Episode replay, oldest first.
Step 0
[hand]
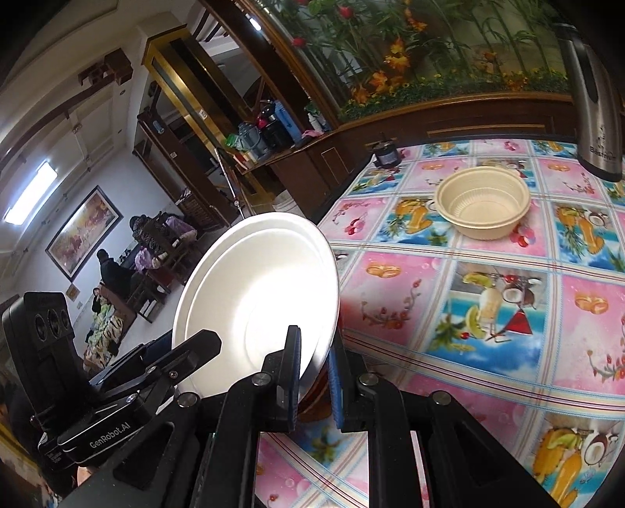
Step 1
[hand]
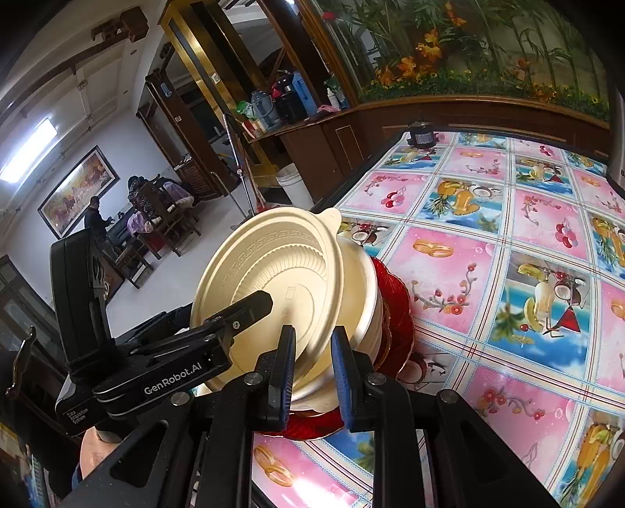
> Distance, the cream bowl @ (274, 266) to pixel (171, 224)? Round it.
303 cm
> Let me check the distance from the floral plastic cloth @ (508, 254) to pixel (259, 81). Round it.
227 cm
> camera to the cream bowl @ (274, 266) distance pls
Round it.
22 cm
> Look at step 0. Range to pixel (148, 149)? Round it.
355 cm
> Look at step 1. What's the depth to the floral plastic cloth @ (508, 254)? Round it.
21 cm
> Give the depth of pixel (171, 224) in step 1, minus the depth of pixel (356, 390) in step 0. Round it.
257 cm
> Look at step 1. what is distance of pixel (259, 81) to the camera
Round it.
161 cm
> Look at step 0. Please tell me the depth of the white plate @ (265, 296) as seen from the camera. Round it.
19 cm
